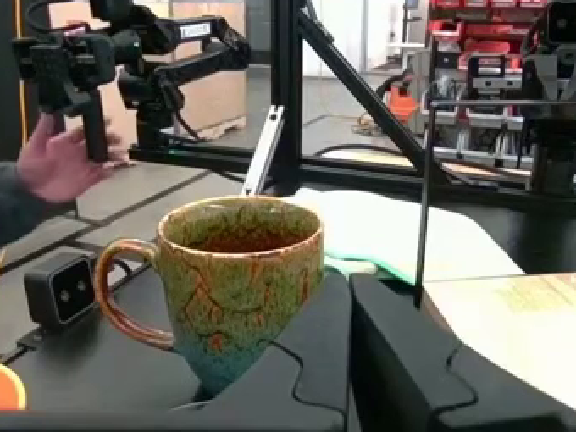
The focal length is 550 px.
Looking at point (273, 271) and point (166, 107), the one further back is point (166, 107).
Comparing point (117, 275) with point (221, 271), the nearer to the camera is point (221, 271).
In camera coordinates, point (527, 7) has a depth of 85 in.
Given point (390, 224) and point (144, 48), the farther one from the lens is point (144, 48).
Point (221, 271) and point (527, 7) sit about 90 in from each other.
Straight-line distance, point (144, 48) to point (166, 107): 4 in.
